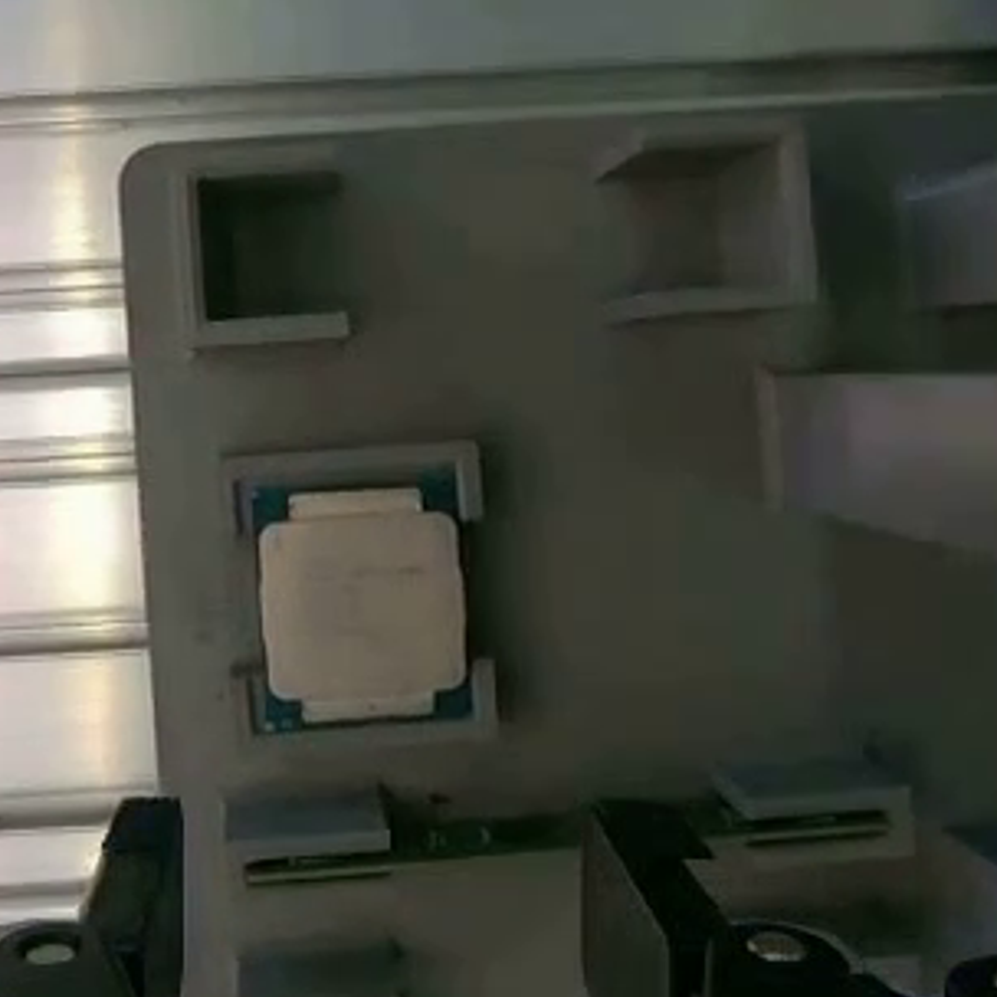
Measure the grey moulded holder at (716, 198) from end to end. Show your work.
True span ≈ 4.0 cm
Opposite edges: (699, 118), (714, 314)
Span in pixels = √((714 − 699)² + (314 − 118)²) = 197 px
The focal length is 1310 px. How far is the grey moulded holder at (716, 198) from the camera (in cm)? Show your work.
Distance = focal length × true span / span in pixels = 1310 × 4.0 / 197 = 26.6 cm
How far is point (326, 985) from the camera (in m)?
0.278
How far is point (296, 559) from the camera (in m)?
0.277
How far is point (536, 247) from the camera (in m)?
0.293
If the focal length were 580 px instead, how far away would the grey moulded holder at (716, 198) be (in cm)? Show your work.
Distance = focal length × true span / span in pixels = 580 × 4.0 / 197 = 11.8 cm
